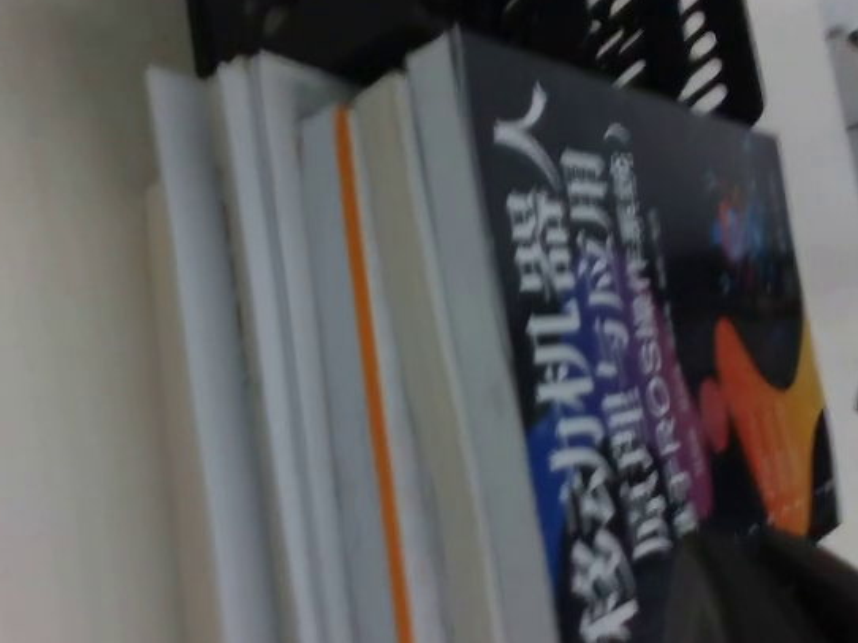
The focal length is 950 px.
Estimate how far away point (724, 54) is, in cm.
47.5
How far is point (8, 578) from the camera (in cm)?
25.7
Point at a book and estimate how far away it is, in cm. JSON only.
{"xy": [391, 550], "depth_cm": 26.2}
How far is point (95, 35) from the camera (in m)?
0.317
